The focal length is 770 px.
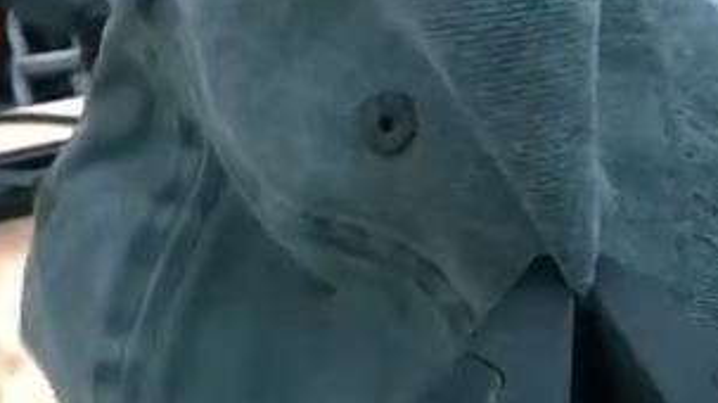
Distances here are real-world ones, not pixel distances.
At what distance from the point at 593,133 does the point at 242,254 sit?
67 millimetres

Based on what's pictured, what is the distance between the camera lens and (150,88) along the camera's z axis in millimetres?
145

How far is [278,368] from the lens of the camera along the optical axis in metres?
0.135

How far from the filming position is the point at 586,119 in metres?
0.097

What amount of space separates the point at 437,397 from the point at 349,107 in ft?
0.185

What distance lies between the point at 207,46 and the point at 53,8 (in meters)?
0.121

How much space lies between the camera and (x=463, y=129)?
4.12 inches

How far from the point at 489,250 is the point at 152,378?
2.68 inches

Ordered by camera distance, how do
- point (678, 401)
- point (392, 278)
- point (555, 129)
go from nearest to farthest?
point (678, 401), point (555, 129), point (392, 278)

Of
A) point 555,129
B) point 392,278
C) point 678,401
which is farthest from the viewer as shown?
point 392,278

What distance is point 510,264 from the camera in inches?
4.22

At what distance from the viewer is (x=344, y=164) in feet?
0.381

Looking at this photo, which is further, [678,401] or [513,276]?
[513,276]

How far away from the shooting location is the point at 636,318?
0.079 m

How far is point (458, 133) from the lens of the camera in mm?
105

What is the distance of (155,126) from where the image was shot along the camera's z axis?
14.6cm

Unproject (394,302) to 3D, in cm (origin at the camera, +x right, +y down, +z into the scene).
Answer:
(0.6, 1.6, 12.2)

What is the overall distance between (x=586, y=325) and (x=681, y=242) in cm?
3.7

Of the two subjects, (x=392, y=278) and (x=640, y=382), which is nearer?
(x=640, y=382)

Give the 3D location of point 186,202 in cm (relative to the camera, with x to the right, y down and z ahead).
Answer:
(-2.9, 0.0, 14.2)

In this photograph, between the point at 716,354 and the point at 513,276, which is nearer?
the point at 716,354

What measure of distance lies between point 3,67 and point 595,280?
9.325 ft

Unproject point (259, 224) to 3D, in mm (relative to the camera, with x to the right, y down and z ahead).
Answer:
(-16, 4, 134)
